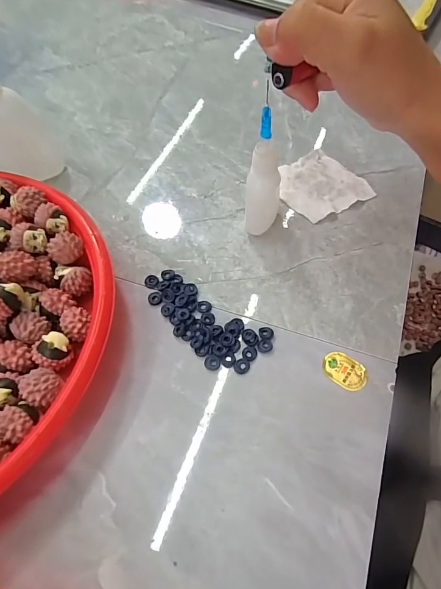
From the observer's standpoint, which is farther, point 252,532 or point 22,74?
point 22,74

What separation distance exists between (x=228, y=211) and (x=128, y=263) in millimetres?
84

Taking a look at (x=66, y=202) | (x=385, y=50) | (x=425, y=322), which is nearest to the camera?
(x=385, y=50)

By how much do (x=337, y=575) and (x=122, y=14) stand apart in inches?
22.47

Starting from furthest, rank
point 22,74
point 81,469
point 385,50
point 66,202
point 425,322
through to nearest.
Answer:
point 425,322 > point 22,74 > point 66,202 > point 81,469 > point 385,50

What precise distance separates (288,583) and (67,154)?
1.113ft

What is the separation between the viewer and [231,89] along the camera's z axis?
35.6cm

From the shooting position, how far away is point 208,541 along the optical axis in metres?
0.165

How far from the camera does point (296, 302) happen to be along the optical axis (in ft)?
0.744

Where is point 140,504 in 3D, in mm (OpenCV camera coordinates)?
(-38, 106, 176)

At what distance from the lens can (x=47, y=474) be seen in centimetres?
18.7

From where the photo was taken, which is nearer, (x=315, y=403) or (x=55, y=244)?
(x=315, y=403)

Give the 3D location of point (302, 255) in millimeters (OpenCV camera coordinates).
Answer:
(62, -27, 246)

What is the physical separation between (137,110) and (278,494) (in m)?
0.342

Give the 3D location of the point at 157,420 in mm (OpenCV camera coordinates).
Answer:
(-33, 71, 196)

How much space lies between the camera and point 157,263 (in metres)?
0.253

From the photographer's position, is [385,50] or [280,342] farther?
[280,342]

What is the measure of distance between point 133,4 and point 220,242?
384mm

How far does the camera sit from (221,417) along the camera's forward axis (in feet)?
0.635

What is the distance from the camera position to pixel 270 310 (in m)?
0.226

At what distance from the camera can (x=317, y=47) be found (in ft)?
0.529

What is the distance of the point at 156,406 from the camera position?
200 millimetres

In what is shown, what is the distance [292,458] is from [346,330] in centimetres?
8.5
